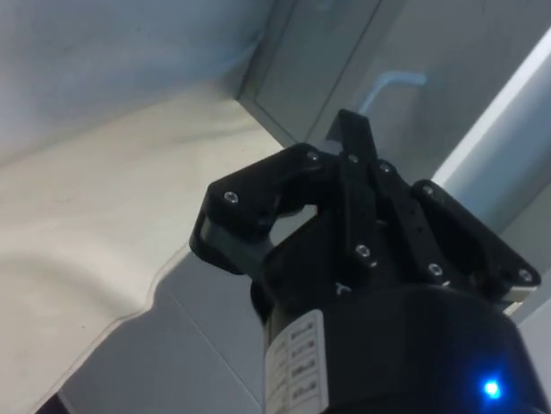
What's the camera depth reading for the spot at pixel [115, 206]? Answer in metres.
0.571 m

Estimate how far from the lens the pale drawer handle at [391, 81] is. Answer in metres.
0.444 m

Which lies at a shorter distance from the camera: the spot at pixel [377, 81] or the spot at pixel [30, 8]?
The spot at pixel [30, 8]

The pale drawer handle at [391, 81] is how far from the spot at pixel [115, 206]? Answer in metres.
0.308 m

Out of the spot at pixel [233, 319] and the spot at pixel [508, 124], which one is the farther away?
The spot at pixel [233, 319]

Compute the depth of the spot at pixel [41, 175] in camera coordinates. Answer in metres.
0.466 m

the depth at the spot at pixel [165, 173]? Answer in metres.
0.589 m

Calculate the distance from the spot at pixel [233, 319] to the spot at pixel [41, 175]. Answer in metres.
0.955 m

